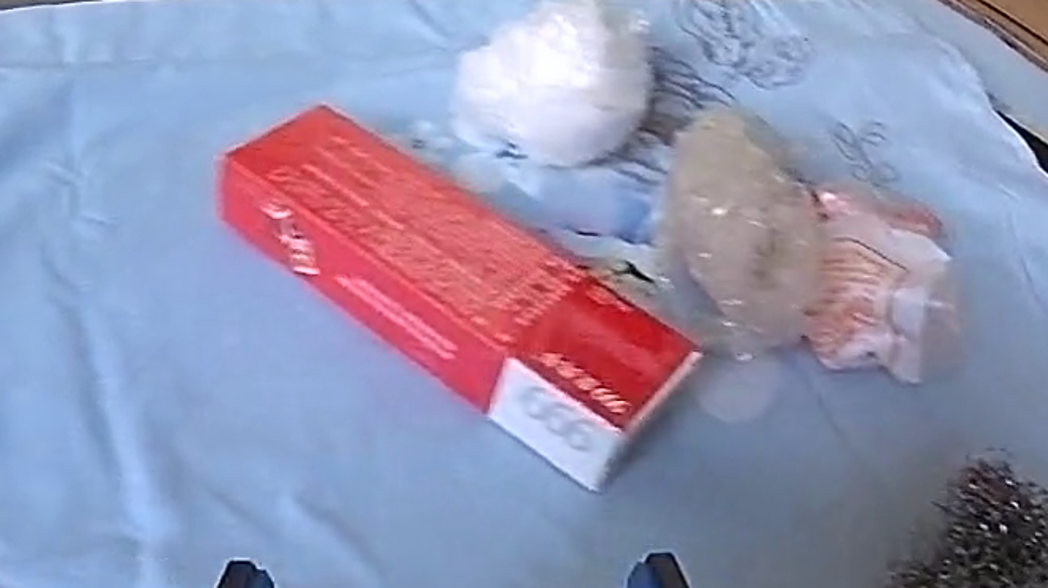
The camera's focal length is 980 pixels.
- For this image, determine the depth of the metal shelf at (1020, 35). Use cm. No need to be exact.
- About 43 centimetres
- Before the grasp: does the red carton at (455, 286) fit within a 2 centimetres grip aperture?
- Nope
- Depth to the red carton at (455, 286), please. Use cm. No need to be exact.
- About 25 centimetres
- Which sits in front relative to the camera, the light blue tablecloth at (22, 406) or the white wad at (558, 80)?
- The light blue tablecloth
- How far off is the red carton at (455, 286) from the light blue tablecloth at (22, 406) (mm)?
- About 115 millimetres
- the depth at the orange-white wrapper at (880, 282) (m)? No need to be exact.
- About 0.25 metres
